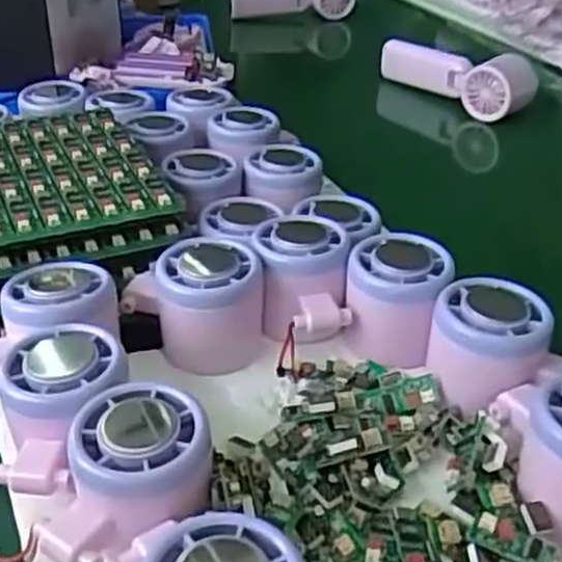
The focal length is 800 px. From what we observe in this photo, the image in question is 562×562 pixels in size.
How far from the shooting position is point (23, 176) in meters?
0.47

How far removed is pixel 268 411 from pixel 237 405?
0.055ft

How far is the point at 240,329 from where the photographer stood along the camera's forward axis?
1.473 feet

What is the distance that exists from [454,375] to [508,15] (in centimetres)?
75.0

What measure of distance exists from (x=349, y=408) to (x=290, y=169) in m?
0.21

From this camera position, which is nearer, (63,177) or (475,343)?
(475,343)

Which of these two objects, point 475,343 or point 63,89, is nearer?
point 475,343

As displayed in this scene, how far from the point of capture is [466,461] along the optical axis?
0.36m

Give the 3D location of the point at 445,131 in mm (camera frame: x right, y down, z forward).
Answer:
(165, -150, 804)

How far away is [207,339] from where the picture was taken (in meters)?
0.45

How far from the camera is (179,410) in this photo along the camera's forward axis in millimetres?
325

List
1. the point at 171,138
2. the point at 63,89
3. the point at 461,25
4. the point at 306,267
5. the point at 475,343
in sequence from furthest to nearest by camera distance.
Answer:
the point at 461,25, the point at 63,89, the point at 171,138, the point at 306,267, the point at 475,343

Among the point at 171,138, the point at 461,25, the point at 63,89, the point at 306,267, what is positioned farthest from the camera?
the point at 461,25

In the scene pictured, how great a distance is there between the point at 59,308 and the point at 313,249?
136 mm

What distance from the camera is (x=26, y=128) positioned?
20.90 inches

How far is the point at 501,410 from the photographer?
1.218 feet

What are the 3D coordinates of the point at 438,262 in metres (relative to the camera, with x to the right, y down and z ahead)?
(0.082, -0.010, 0.419)

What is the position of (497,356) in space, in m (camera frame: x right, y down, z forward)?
(0.102, 0.036, 0.380)

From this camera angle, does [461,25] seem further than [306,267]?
Yes

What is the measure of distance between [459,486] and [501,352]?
0.219ft

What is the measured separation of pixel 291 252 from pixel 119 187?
0.12 metres

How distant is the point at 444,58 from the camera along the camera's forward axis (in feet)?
2.58

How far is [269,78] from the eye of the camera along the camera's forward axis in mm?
1068
